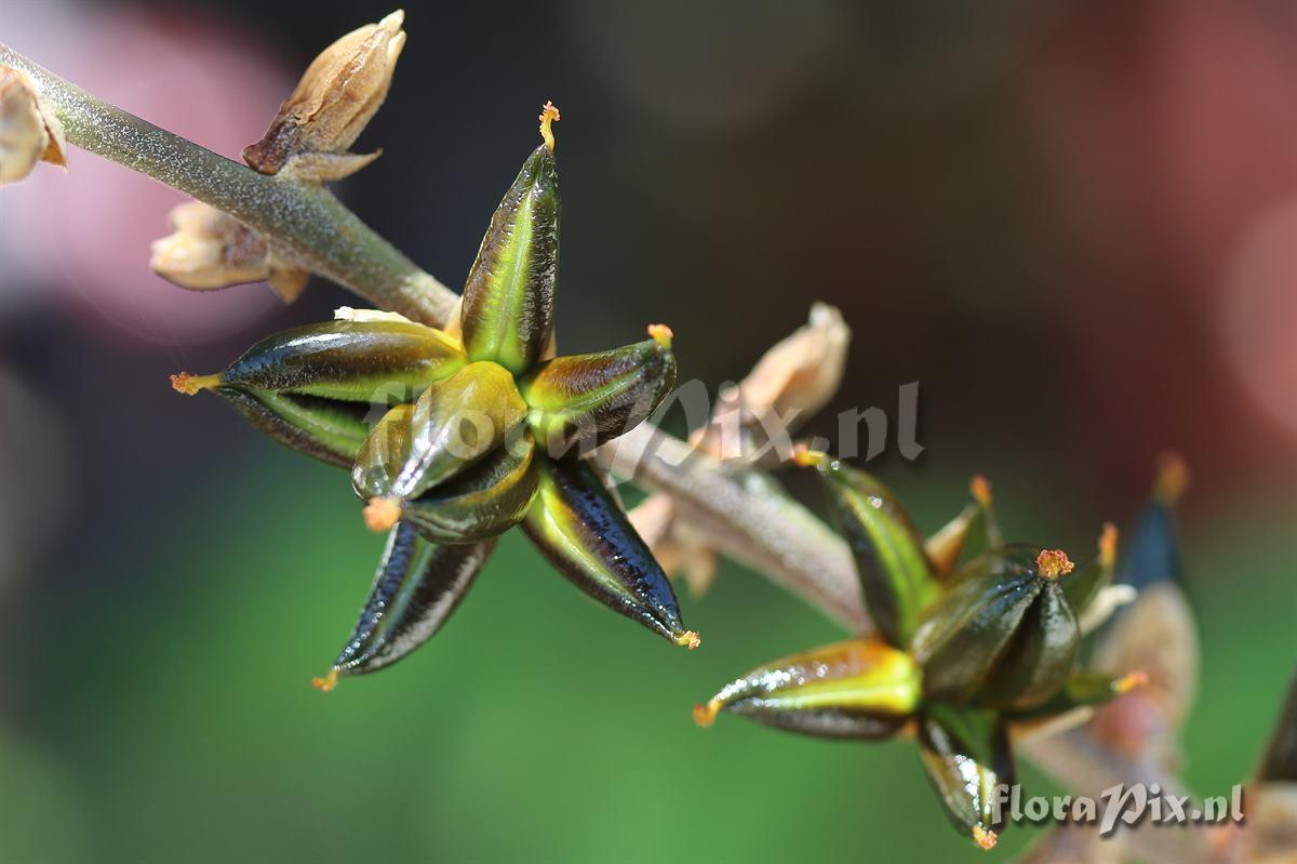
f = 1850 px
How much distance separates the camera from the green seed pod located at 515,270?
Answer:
3.3 inches
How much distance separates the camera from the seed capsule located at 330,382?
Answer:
3.4 inches
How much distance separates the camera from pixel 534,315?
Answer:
3.4 inches
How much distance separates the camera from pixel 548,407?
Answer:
3.4 inches
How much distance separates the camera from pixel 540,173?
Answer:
3.3 inches
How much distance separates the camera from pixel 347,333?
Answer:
3.4 inches
